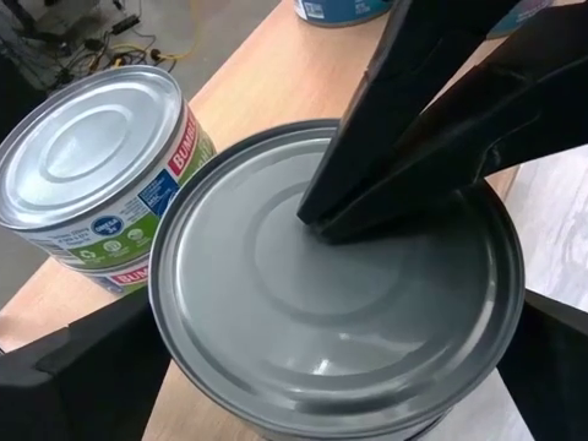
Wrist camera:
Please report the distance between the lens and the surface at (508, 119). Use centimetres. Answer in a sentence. The camera is separated from the surface at (508, 119) by 7.1 cm.
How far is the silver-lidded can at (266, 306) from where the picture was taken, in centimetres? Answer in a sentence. The camera is separated from the silver-lidded can at (266, 306) by 9.3 cm.
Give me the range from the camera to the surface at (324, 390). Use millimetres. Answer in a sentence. The surface at (324, 390) appears at a camera distance of 82 mm.
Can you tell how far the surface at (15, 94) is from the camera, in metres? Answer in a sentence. Looking through the camera, the surface at (15, 94) is about 2.138 m away.
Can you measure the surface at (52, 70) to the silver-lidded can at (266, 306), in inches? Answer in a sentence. The Euclidean distance from the surface at (52, 70) to the silver-lidded can at (266, 306) measures 123.3 in.
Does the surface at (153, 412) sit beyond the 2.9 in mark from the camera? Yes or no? Yes
